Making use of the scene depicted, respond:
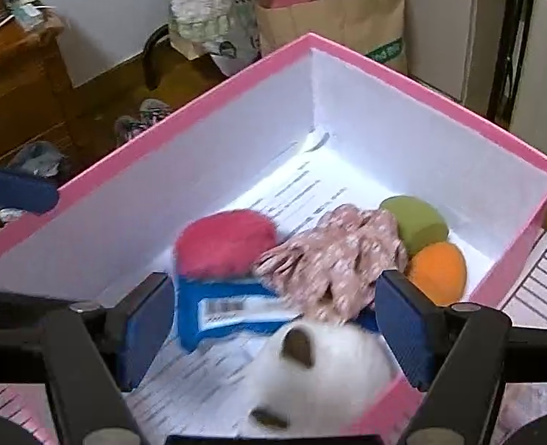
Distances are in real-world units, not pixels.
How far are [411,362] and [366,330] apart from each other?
0.556ft

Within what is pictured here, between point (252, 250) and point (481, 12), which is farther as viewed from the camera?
point (481, 12)

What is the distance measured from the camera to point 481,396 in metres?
0.073

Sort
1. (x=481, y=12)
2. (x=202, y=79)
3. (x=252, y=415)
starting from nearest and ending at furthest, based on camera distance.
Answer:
1. (x=252, y=415)
2. (x=481, y=12)
3. (x=202, y=79)

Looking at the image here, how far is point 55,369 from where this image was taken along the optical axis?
0.080 metres

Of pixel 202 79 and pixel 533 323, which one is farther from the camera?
pixel 202 79

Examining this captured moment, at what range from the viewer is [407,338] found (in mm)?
123

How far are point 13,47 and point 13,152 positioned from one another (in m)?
0.223

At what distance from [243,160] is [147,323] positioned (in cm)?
27.4

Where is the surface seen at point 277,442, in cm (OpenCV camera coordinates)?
(0.1, 2.7, 6.4)

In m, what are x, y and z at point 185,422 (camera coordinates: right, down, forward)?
(-0.051, 0.120, 0.310)

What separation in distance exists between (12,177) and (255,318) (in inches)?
6.62

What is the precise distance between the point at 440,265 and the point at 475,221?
45 mm

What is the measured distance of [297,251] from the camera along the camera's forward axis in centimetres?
32.0

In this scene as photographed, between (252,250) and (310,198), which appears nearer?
(252,250)

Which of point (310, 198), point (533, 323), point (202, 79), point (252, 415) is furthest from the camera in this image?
point (202, 79)

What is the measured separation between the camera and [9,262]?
286mm

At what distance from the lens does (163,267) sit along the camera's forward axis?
378mm

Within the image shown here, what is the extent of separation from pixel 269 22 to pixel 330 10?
121mm

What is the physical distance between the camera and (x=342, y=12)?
39.35 inches

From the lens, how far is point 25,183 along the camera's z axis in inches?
8.28

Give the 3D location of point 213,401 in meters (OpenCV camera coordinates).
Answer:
(-0.036, 0.108, 0.317)

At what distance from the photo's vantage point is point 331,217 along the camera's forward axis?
33.7 centimetres
